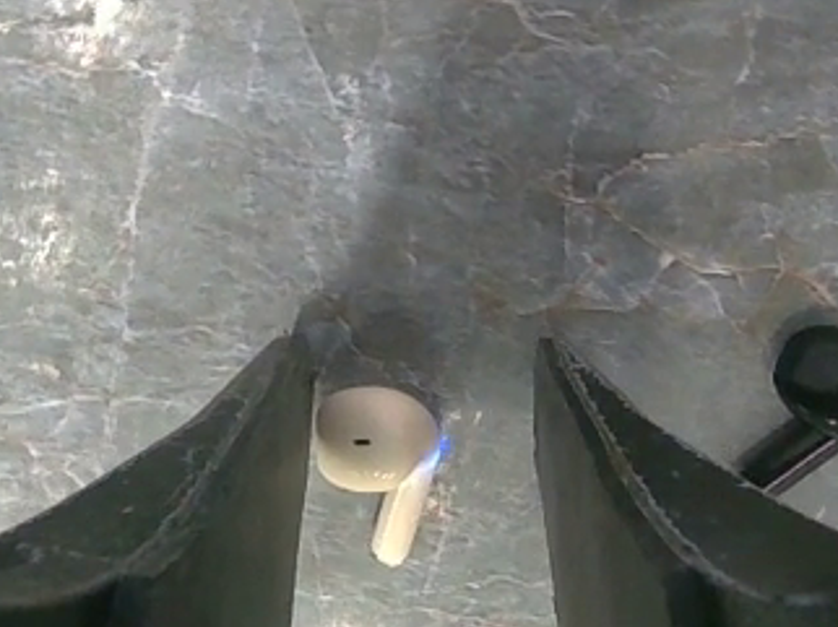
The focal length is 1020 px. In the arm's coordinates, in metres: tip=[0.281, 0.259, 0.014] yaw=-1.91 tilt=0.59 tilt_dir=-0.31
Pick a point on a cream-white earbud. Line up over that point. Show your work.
Cream-white earbud: pixel (373, 430)
Going straight down, the gripper lands at: (422, 355)
Error right in the image ≈ -0.008 m
Error up in the image ≈ -0.010 m
Image right, in the arm's axes = (cos(yaw), sin(yaw)) = (cos(-1.91), sin(-1.91)) = (-0.333, -0.943)
Image up, in the arm's axes = (-sin(yaw), cos(yaw)) = (0.943, -0.333)
Move = error right × image right + error up × image up = -0.008 × (-0.333, -0.943) + (-0.010) × (0.943, -0.333) = (-0.007, 0.011) m
Goal = tip + move = (0.281, 0.259) + (-0.007, 0.011) = (0.274, 0.270) m
Length of the move = √((-0.007)² + 0.011²) = 0.013 m
Lined up before the move (within 0.02 m)? 0.013 < 0.02, so yes
